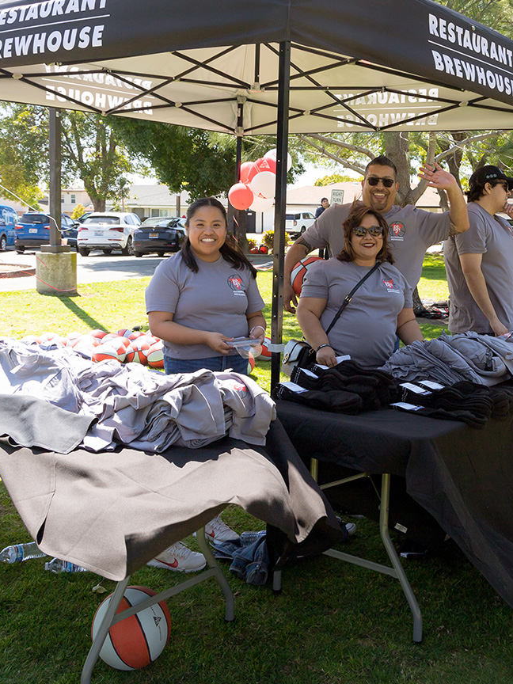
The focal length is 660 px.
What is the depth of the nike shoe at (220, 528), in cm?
309.8
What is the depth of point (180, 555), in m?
2.826
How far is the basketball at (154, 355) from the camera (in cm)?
589.1
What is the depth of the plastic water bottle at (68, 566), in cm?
281.8
